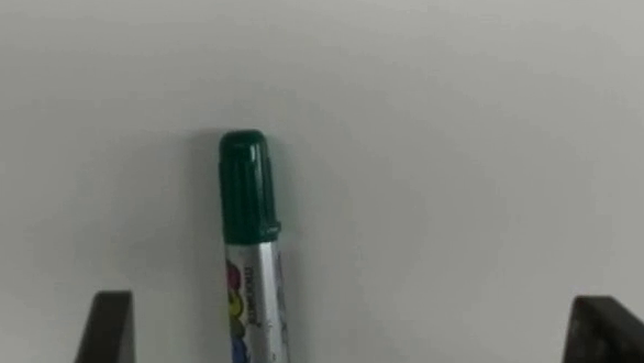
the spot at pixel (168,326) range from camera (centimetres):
26.0
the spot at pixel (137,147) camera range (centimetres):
25.1
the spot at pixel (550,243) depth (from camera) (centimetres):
27.4
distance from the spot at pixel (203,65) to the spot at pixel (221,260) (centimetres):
6.2
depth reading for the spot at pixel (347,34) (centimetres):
25.6
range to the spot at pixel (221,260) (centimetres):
25.9
